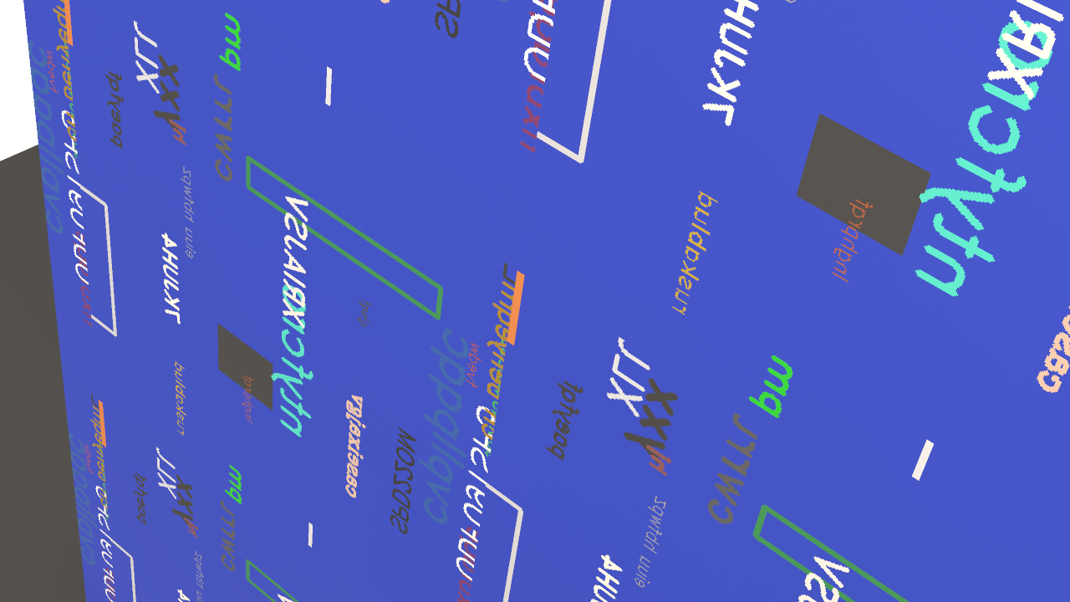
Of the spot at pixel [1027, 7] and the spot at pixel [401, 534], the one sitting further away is the spot at pixel [401, 534].
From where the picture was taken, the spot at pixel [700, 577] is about 0.211 m away.
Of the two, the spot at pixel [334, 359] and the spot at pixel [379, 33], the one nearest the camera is the spot at pixel [379, 33].
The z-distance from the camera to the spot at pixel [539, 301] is 0.206 m.
